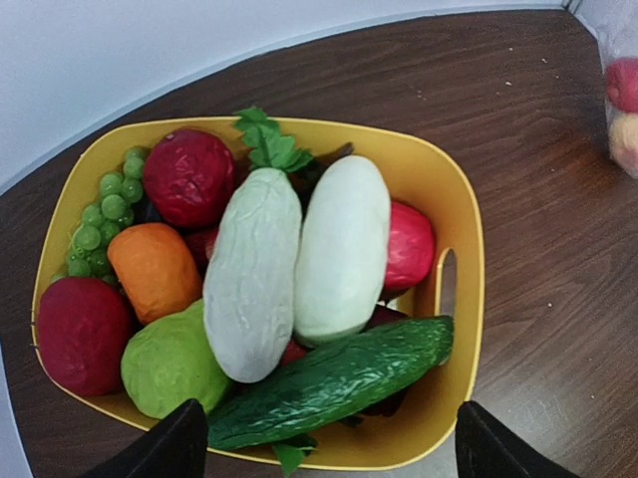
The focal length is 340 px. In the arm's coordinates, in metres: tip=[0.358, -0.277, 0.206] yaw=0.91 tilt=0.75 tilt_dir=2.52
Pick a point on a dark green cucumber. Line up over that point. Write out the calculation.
Dark green cucumber: at (346, 375)
Spot straight below the gripper: (335, 396)
Gap right in the image ≈ 0.006 m
Gap up in the image ≈ 0.011 m
Image right, in the arm's axes = (cos(yaw), sin(yaw)) = (cos(0.91), sin(0.91)) = (0.614, 0.790)
Image up, in the arm's axes = (-sin(yaw), cos(yaw)) = (-0.790, 0.614)
Move = gap right · image right + gap up · image up = 0.006 · (0.614, 0.790) + 0.011 · (-0.790, 0.614) = (-0.005, 0.011) m
New position = tip + move = (0.358, -0.277) + (-0.005, 0.011) = (0.353, -0.266) m
Distance to move = √((-0.005)² + 0.011²) = 0.012 m
Lined up to begin with (within 0.02 m)? 0.012 < 0.02, so yes
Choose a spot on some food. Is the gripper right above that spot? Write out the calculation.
Food: at (85, 319)
Spot straight below the gripper: (335, 396)
Gap right in the image ≈ -0.146 m
Gap up in the image ≈ 0.031 m
Image right, in the arm's axes = (cos(yaw), sin(yaw)) = (cos(0.91), sin(0.91)) = (0.614, 0.790)
Image up, in the arm's axes = (-sin(yaw), cos(yaw)) = (-0.790, 0.614)
Move = gap right · image right + gap up · image up = -0.146 · (0.614, 0.790) + 0.031 · (-0.790, 0.614) = (-0.114, -0.096) m
New position = tip + move = (0.358, -0.277) + (-0.114, -0.096) = (0.244, -0.373) m
Distance to move = √((-0.114)² + (-0.096)²) = 0.149 m
Lined up (within 0.02 m)? 0.149 ≥ 0.02, so no
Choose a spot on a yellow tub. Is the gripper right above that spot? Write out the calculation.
Yellow tub: at (422, 176)
Spot straight below the gripper: (335, 396)
Gap right in the image ≈ 0.063 m
Gap up in the image ≈ 0.145 m
Image right, in the arm's axes = (cos(yaw), sin(yaw)) = (cos(0.91), sin(0.91)) = (0.614, 0.790)
Image up, in the arm's axes = (-sin(yaw), cos(yaw)) = (-0.790, 0.614)
Move = gap right · image right + gap up · image up = 0.063 · (0.614, 0.790) + 0.145 · (-0.790, 0.614) = (-0.076, 0.139) m
New position = tip + move = (0.358, -0.277) + (-0.076, 0.139) = (0.282, -0.138) m
Distance to move = √((-0.076)² + 0.139²) = 0.158 m
Lined up (within 0.02 m)? 0.158 ≥ 0.02, so no
